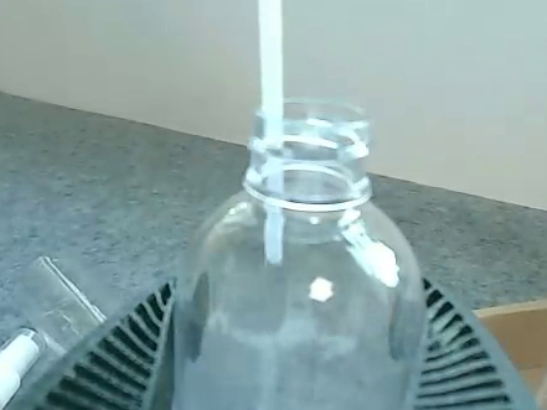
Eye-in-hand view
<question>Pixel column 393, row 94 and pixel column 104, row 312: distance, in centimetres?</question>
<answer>28.5 centimetres</answer>
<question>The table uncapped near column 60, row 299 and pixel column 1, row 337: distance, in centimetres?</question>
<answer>3.9 centimetres</answer>
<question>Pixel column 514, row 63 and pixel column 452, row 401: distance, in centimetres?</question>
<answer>37.4 centimetres</answer>
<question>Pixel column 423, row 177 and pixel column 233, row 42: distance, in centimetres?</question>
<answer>21.1 centimetres</answer>
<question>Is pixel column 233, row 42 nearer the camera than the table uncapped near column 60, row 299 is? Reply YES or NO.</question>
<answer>NO</answer>
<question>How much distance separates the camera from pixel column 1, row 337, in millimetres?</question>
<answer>314 millimetres</answer>
